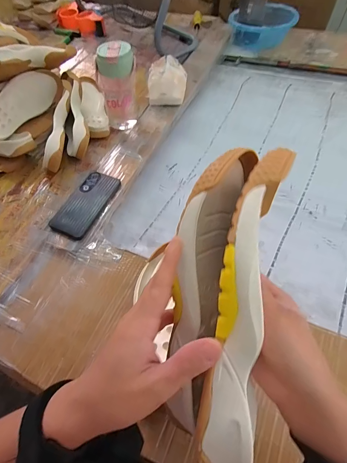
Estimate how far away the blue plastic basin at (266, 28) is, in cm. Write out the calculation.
Edge pixels: (232, 33), (299, 19)
Physical span ≈ 24.4 cm
Span in the image = √((299 - 232)² + (33 - 19)²) = 68 px
Focal length ≈ 280 px
Depth = focal length · physical span / span in the image = 280 · 24.4 / 68 = 100.5 cm
